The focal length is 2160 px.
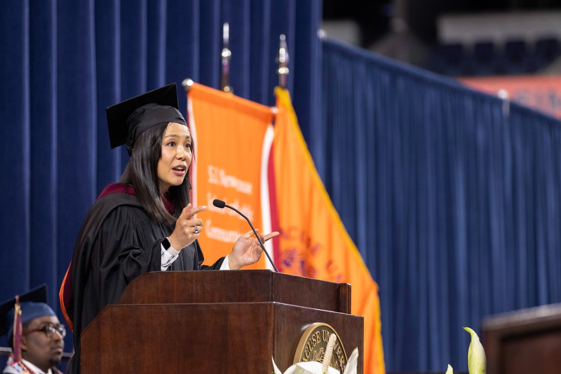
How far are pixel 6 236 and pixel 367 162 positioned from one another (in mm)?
7158

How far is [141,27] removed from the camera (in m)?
10.6

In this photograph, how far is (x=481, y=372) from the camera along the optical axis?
413 cm

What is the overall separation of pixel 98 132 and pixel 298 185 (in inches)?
91.7

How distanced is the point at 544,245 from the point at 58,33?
11.1m

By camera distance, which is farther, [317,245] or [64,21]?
[317,245]

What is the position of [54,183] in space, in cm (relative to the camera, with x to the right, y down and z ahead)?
(-98, -1, 933)

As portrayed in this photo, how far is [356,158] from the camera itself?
15.5 meters

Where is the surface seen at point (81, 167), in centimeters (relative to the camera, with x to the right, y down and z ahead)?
(-88, -8, 956)

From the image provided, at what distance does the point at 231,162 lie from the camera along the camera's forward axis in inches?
429

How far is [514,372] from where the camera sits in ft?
5.93

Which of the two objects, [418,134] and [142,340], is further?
[418,134]

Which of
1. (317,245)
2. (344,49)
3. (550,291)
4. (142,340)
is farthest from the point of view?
(550,291)

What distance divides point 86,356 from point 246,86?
24.7ft

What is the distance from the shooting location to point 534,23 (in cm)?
3438

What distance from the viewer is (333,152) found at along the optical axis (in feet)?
49.4

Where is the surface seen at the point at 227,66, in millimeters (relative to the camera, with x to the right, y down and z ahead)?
(-283, -646, 11612)

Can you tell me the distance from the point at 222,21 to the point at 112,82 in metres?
2.12

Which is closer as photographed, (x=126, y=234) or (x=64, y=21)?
(x=126, y=234)

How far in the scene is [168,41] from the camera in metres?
11.4

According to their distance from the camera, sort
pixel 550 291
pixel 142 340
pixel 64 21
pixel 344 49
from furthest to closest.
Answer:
pixel 550 291 > pixel 344 49 > pixel 64 21 > pixel 142 340

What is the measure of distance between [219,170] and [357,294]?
7.89 feet

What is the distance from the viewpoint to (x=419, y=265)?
1670 centimetres
